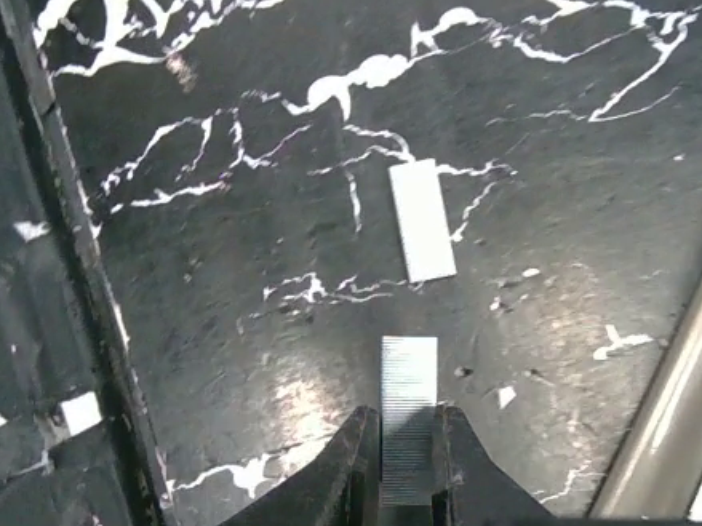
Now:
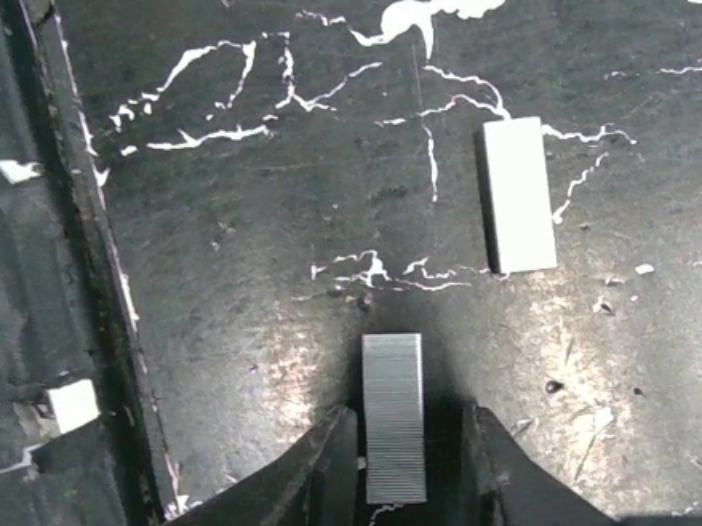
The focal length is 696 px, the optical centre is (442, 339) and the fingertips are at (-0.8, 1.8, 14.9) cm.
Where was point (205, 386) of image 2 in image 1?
[184, 390]
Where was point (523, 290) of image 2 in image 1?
[433, 295]
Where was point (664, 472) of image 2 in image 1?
[559, 437]
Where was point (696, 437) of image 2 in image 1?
[584, 406]
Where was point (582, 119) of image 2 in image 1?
[472, 157]
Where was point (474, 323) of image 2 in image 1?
[395, 326]
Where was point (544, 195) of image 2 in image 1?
[443, 219]
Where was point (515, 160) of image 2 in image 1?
[417, 194]
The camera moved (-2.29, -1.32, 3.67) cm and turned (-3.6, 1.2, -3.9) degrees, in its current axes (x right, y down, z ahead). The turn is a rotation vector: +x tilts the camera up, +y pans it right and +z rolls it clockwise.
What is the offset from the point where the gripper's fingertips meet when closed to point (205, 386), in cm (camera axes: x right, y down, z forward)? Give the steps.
In image 1: (184, 390)
Lens distortion: small
Corrected for the turn = (184, 390) rotated by (3.6, -1.2, 3.9) degrees = (166, 328)
Shift in y = 328 - 386 = -58 px
Pixels from centre = 328 - 339 = -11 px
Depth = (focal length · move down - pixels from centre · move ahead) / shift = (696 · (-1.32) - (-11) · 3.67) / (-58) = (-918.72 - (-40.37)) / (-58) = -878.35 / (-58) = 15.1 cm
Right of the camera = (x - centre x) · depth / focal length = (205 - 442) · 15.1 / 696 = -5.1 cm
Down from the camera = (y - centre y) · depth / focal length = (386 - 339) · 15.1 / 696 = 1.0 cm
From the fingertips = (right, down, depth) - fingertips = (-5.1, 1.0, 15.1) - (-0.8, 1.8, 14.9) = (-4.3, -0.8, 0.2) cm
Would closing now pinch that exact spot? maybe
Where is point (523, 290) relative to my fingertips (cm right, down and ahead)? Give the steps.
In image 1: (433, 295)
Lens distortion: small
Corrected for the turn = (433, 295) rotated by (3.6, -1.2, 3.9) degrees = (423, 250)
Shift in x = 423 - 523 = -100 px
Pixels from centre = 423 - 442 = -19 px
Depth = (focal length · move right - pixels from centre · move ahead) / shift = (696 · (-2.29) - (-19) · 3.67) / (-100) = (-1593.84 - (-69.73)) / (-100) = -1524.11 / (-100) = 15.2 cm
Right of the camera = (x - centre x) · depth / focal length = (523 - 442) · 15.2 / 696 = 1.8 cm
Down from the camera = (y - centre y) · depth / focal length = (290 - 339) · 15.2 / 696 = -1.1 cm
From the fingertips = (right, down, depth) - fingertips = (1.8, -1.1, 15.2) - (-0.8, 1.8, 14.9) = (2.6, -2.9, 0.3) cm
Would closing now pinch that exact spot? no
